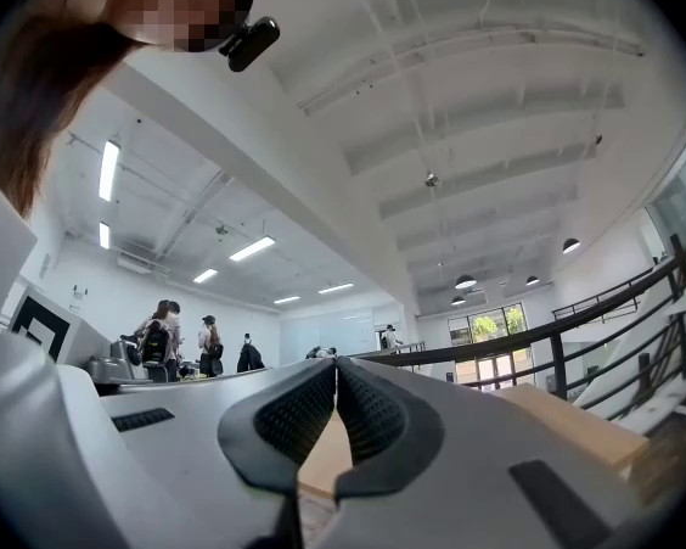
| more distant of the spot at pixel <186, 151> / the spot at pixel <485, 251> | spot at pixel <485, 251> |
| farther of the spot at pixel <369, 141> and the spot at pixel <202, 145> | spot at pixel <369, 141> |
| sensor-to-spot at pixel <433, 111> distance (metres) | 1.9 |
